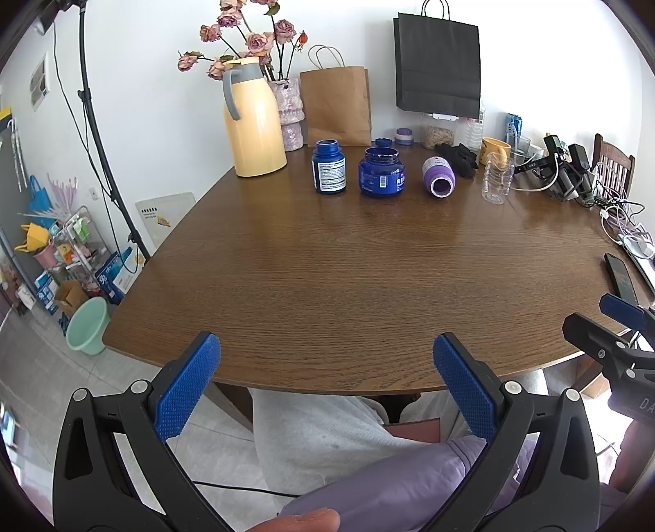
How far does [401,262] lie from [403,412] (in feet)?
1.64

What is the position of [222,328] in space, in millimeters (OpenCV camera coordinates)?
(-117, 77, 262)

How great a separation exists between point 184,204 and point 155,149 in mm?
305

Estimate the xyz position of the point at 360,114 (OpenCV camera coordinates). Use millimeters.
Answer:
(110, -453, 684)

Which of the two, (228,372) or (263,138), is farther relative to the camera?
(263,138)

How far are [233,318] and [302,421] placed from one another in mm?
182

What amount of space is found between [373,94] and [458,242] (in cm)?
62.2

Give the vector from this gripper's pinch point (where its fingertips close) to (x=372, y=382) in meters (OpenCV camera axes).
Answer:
(0.043, 0.074, 0.074)

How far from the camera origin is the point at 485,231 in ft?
1.18

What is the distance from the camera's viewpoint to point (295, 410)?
12.59 inches

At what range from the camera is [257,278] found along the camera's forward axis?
0.32 m

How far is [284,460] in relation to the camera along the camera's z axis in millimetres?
263

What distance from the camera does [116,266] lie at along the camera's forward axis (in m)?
1.15

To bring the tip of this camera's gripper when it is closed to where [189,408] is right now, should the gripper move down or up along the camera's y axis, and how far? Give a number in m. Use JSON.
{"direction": "down", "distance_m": 0.020}

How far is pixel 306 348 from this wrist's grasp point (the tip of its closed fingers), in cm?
12.1

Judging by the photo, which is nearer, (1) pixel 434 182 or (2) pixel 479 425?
(2) pixel 479 425

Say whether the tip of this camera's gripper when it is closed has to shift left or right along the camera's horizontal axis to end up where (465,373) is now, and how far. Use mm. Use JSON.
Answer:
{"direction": "right", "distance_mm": 52}

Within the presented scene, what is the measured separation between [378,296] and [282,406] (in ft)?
0.72

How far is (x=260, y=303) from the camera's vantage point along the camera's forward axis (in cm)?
28.8

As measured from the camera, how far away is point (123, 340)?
24.6 centimetres

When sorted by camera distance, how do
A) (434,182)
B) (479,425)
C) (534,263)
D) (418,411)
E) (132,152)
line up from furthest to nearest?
(132,152) → (418,411) → (434,182) → (534,263) → (479,425)

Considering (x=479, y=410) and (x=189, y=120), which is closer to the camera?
(x=479, y=410)

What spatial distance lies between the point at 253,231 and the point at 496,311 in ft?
1.23

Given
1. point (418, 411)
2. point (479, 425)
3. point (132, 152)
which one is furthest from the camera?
point (132, 152)

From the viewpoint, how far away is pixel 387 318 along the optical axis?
0.26 metres

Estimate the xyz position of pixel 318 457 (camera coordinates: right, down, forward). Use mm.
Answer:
(-9, 261, 260)

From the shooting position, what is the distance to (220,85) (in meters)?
0.69
